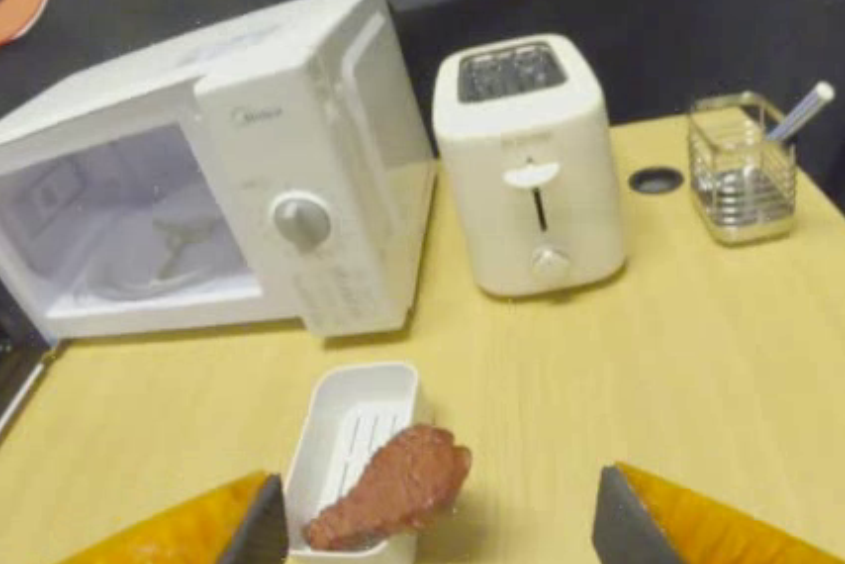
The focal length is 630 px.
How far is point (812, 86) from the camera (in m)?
0.737
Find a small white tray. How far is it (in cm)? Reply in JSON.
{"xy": [367, 404], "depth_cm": 42.7}
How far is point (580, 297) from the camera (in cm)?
49.7
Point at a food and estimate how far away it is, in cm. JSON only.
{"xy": [410, 483], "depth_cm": 28.0}
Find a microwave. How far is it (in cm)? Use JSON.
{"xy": [14, 256], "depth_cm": 54.4}
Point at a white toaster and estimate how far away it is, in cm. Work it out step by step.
Position in the image: (541, 137)
Endpoints: (449, 180), (613, 149)
Size in the image = sqrt((613 - 449)**2 + (180 - 149)**2) = 167 px
Physical size ~ 12.2 cm
Depth = focal length * physical size / size in the image = 630 * 12.2 / 167 = 46.0 cm
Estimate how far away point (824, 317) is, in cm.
38.9
